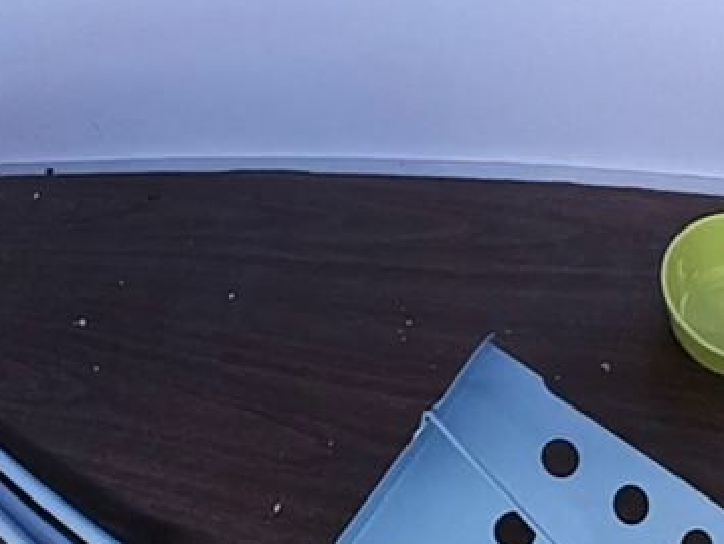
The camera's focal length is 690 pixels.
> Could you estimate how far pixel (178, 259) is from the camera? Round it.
Approximately 0.56 m.
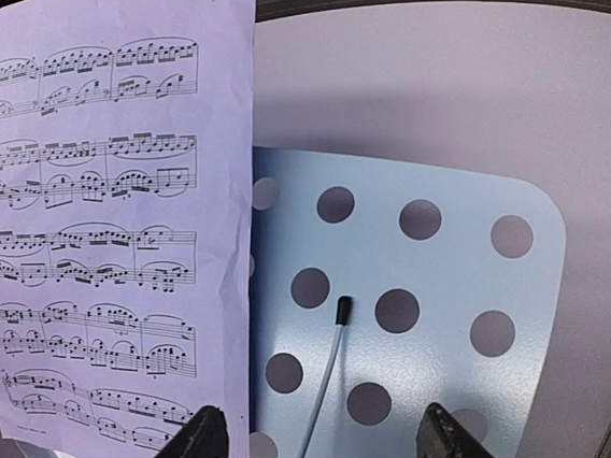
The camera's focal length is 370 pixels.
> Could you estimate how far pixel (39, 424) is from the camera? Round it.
Approximately 0.18 m.
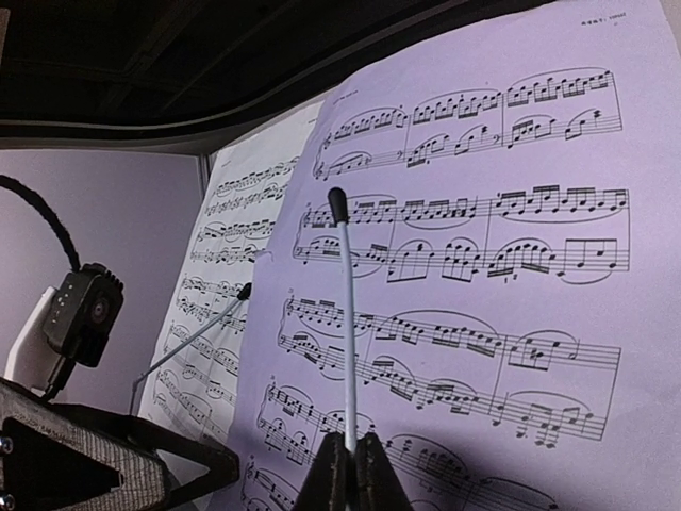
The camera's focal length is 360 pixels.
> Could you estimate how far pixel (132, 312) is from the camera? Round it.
Approximately 0.70 m.
